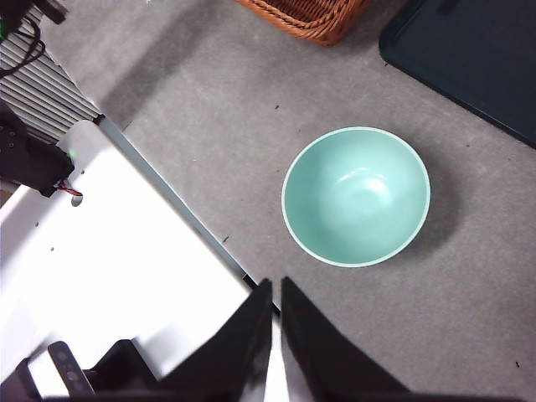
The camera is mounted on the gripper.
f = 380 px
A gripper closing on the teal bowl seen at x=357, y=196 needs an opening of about twelve centimetres.
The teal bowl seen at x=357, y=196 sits thirty-six centimetres from the camera.
